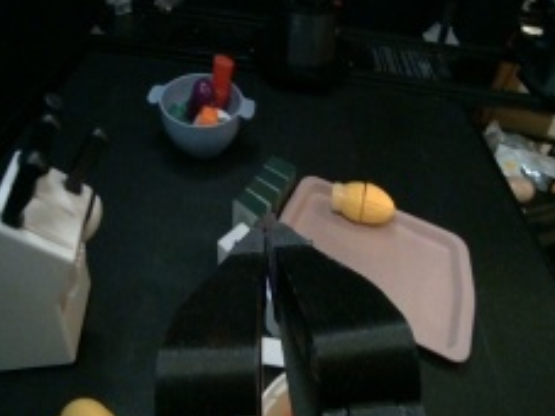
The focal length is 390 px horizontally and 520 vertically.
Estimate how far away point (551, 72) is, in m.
0.695
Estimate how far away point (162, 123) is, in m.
0.533
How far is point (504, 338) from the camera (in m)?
0.382
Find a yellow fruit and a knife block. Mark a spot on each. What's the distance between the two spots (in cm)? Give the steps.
Yellow fruit: pixel (363, 204), depth ≈ 45.8 cm
Knife block: pixel (25, 289), depth ≈ 29.0 cm
Difference in the image plane ≈ 30.5 cm
Depth difference = 45.8 − 29.0 = 16.8 cm
Straight-line distance = √(difference in the image plane² + depth difference²) = √(30.5² + 16.8²) = 34.8 cm
